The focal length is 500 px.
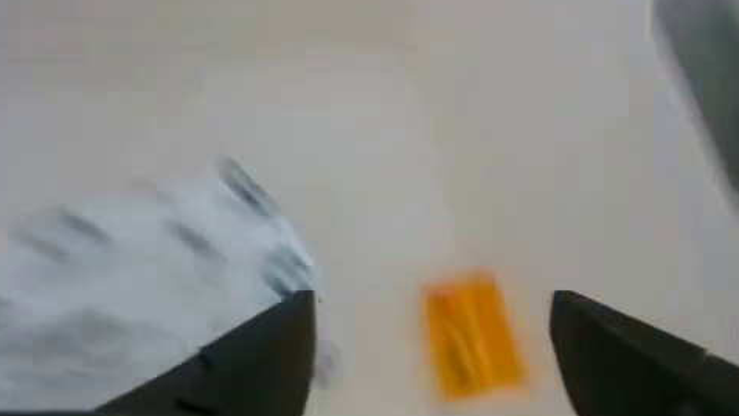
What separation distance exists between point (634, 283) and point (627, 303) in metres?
0.019

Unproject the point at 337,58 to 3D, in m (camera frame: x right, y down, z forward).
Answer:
(-0.021, -0.100, 0.342)

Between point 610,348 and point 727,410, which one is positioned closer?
point 727,410

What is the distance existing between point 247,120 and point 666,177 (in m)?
0.323

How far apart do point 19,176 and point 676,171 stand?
445 millimetres

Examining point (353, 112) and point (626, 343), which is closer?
point (626, 343)

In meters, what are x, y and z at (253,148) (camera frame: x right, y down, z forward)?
(-0.068, -0.035, 0.302)

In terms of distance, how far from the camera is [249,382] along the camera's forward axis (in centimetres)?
6.8

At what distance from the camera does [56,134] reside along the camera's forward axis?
10.47 inches

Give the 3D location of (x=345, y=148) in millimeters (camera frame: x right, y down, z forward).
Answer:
(-15, -38, 322)

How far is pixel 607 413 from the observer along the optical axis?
80 mm

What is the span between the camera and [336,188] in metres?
0.311

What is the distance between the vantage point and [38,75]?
0.874ft

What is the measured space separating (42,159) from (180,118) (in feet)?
0.234

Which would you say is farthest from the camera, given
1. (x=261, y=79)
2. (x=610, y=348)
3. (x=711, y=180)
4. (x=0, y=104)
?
(x=711, y=180)

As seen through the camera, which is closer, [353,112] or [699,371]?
[699,371]

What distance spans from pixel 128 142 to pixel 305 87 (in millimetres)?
110

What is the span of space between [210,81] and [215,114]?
0.021 metres

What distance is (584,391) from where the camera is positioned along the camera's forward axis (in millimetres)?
88

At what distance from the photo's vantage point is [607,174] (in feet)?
1.251

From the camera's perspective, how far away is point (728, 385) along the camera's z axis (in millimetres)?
61

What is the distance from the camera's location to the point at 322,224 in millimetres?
300

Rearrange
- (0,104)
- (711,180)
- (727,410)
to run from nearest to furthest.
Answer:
(727,410) < (0,104) < (711,180)
